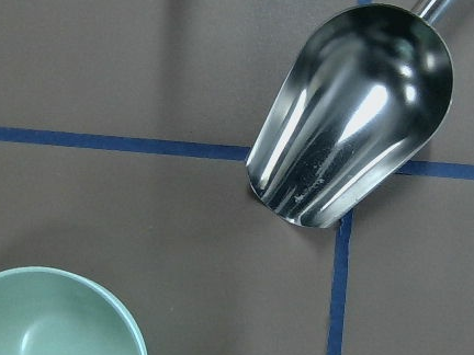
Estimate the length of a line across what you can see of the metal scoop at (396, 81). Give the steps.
Physical span ~ 9.4 cm
Edges: (311, 36), (448, 109)
Apparent span = sqrt((448 - 311)**2 + (109 - 36)**2) = 155 px
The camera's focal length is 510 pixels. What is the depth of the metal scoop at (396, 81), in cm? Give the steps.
Depth = focal length * physical span / apparent span = 510 * 9.4 / 155 = 30.9 cm
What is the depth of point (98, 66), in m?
0.360
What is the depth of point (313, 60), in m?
0.319
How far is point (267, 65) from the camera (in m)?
0.354
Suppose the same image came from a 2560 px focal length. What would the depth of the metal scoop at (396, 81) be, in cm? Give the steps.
Depth = focal length * physical span / apparent span = 2560 * 9.4 / 155 = 155.3 cm
